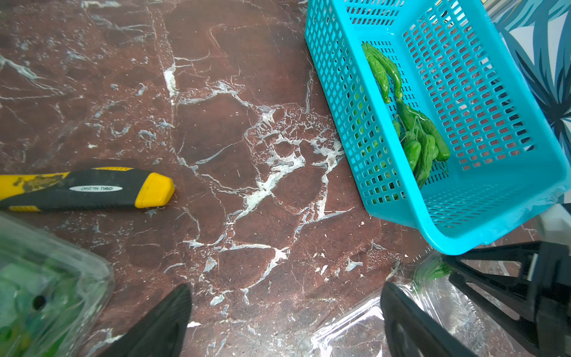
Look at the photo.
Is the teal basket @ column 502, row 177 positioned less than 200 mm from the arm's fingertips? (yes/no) no
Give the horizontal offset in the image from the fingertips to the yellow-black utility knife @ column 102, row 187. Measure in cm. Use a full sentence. Measured left/right from the fingertips, the yellow-black utility knife @ column 102, row 187 sits 15.9 cm to the left.
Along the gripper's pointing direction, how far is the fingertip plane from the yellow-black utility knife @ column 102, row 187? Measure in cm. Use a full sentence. To be level with the yellow-black utility knife @ column 102, row 187, the gripper must still advance 9.0 cm.
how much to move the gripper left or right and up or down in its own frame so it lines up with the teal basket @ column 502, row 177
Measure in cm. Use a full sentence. In the gripper's own frame, pointing the fingers straight at the teal basket @ column 502, row 177 calls for a shift of 30.8 cm to the right and 3.9 cm down.
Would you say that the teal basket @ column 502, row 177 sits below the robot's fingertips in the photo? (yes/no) No.
